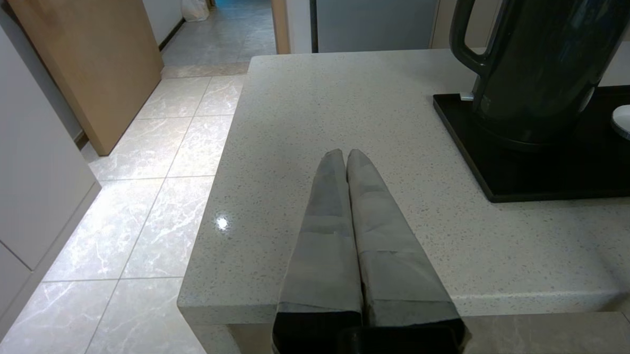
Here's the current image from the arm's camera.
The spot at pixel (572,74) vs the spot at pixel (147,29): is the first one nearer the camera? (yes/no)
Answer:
yes
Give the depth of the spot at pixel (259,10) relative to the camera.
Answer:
4.73 m
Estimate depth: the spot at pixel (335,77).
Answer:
0.71 m
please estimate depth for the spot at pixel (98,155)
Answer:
2.11 m
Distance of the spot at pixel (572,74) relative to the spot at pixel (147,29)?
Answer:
3.14 m
